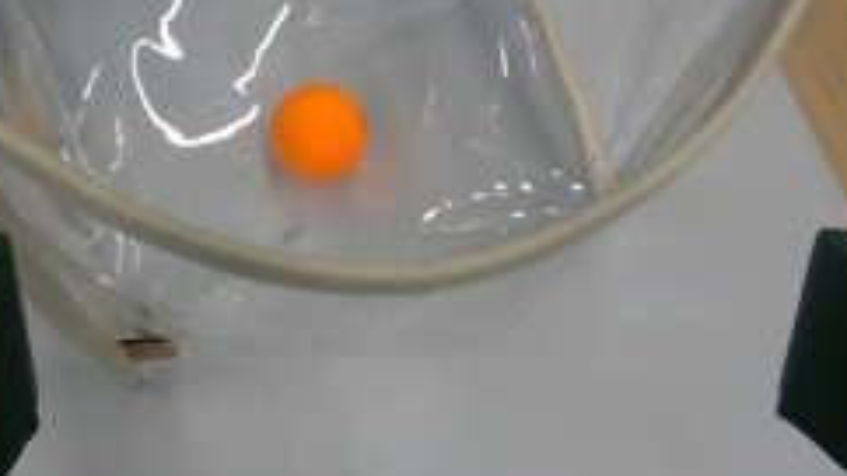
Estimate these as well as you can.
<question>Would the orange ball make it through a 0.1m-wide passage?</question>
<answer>Yes.</answer>
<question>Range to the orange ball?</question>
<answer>~0.320m.</answer>
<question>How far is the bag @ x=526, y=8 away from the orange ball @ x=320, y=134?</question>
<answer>~0.125m.</answer>
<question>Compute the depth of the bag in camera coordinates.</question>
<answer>~0.361m.</answer>
